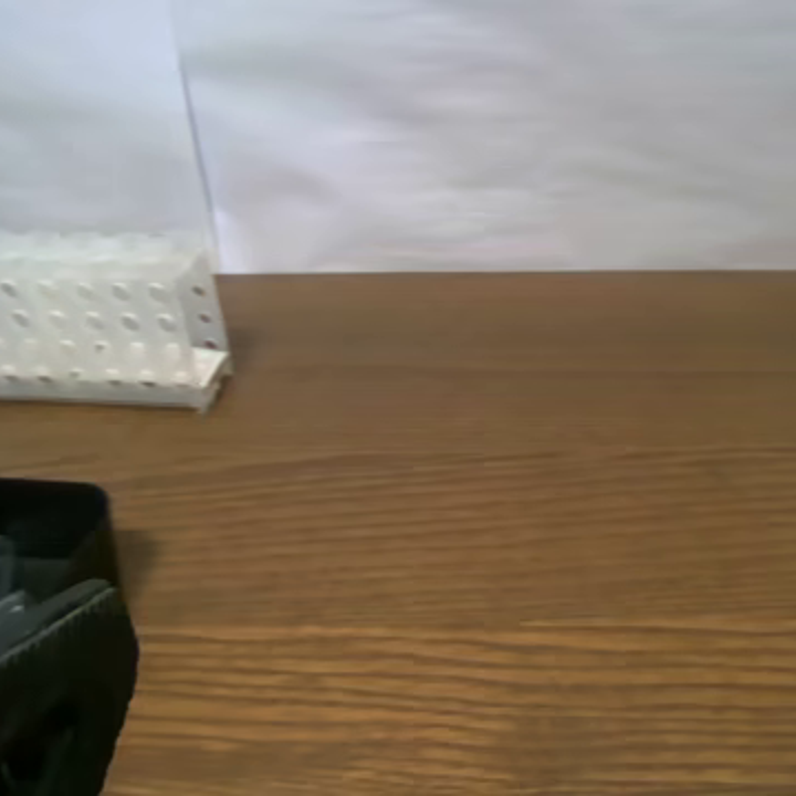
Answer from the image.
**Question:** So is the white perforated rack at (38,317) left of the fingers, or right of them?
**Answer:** Left

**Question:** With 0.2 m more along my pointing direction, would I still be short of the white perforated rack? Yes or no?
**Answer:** Yes

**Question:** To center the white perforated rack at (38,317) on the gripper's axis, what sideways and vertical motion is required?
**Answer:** Left 0.276 m, down 0.087 m

